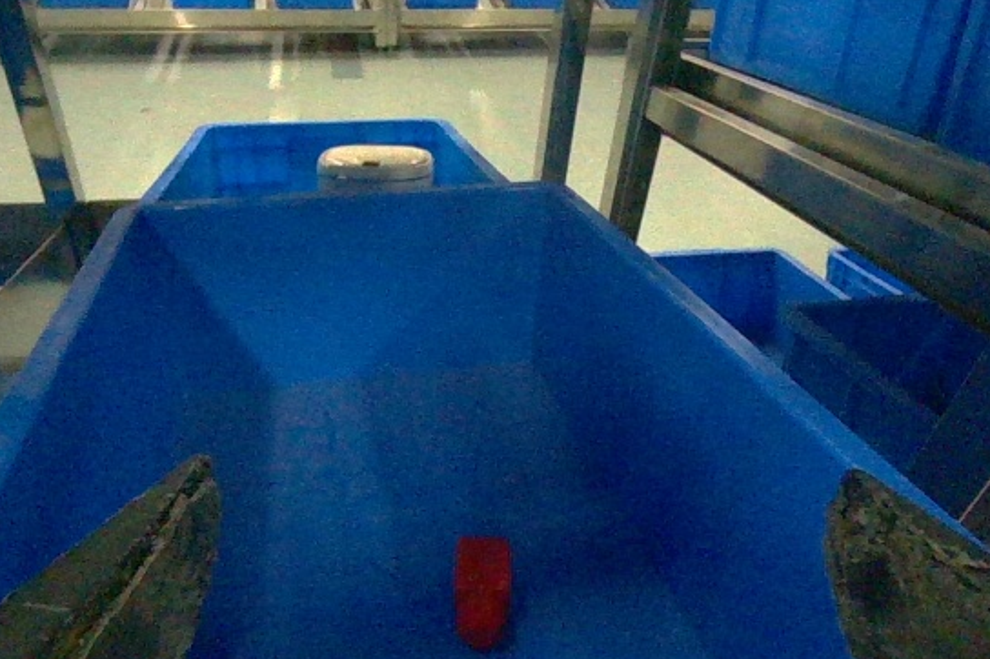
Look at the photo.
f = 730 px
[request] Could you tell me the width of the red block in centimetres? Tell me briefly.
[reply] Best guess: 3.0 cm.
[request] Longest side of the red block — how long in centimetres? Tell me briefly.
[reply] Best guess, 6.1 cm.
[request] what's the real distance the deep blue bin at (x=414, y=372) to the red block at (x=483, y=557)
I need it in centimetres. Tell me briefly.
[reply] Roughly 26.3 cm.
